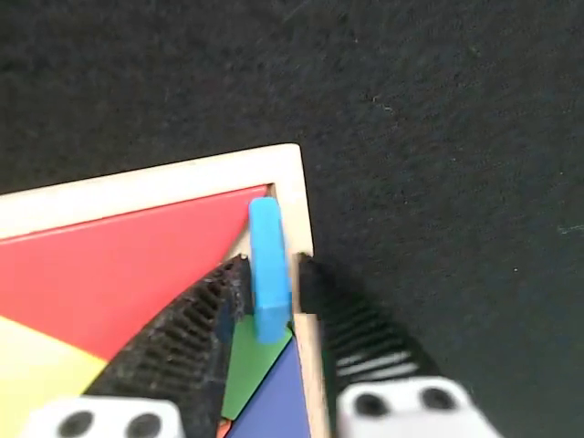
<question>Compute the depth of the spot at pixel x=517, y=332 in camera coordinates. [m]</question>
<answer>0.194 m</answer>
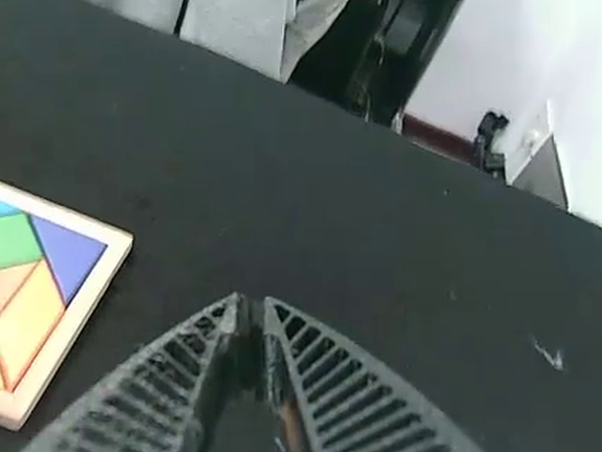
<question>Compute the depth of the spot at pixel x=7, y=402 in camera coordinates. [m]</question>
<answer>0.278 m</answer>
